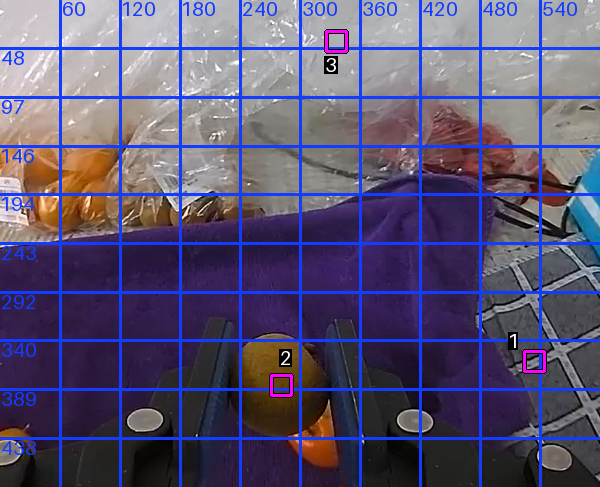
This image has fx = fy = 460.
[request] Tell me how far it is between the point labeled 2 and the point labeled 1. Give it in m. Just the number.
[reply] 0.186
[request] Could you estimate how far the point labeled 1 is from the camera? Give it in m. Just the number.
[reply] 0.228
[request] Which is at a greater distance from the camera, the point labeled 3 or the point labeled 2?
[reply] point labeled 3
